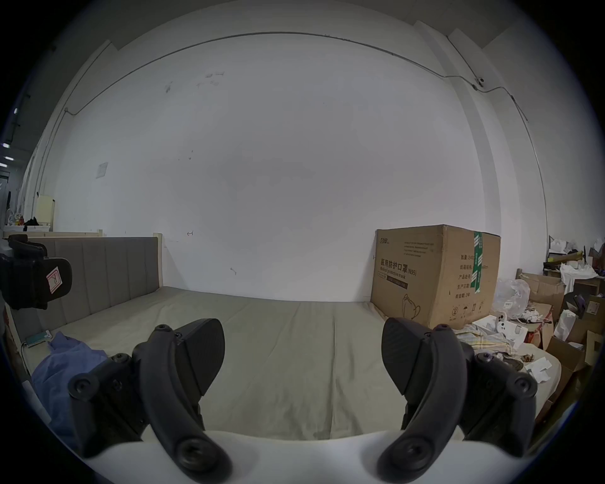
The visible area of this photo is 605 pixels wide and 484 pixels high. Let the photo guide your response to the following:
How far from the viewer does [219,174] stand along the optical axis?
1060 millimetres

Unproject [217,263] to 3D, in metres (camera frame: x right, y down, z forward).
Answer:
(-0.547, 0.138, 1.076)

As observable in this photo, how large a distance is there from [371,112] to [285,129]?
692 millimetres

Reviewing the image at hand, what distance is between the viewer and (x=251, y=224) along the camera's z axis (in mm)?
1083

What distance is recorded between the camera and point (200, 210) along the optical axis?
1.06 meters

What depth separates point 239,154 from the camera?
106.3 cm

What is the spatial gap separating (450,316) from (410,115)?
1.52 m

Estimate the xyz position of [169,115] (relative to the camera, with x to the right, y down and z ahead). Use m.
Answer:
(-1.158, -1.105, 1.008)

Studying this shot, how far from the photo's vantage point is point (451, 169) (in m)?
1.10

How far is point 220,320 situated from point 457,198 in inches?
74.09

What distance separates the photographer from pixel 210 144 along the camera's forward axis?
1.05m

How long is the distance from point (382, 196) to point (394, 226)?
21.8 cm

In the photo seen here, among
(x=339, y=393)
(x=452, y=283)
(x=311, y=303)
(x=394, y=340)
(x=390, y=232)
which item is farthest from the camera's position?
(x=311, y=303)

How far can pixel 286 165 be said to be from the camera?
42.66 inches

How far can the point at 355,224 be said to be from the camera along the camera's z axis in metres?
1.12

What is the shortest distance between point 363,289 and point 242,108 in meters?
1.58

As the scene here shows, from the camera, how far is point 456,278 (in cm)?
54.2

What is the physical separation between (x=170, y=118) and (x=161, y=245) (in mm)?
1097

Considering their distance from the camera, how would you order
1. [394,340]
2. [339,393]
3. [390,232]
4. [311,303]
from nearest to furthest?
[394,340] < [339,393] < [390,232] < [311,303]

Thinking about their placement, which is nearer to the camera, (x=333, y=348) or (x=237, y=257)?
(x=333, y=348)

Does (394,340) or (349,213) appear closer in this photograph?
(394,340)

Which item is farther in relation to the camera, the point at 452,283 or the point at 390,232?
the point at 390,232

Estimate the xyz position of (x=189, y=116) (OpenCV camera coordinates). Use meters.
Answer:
(-0.916, -1.017, 1.024)
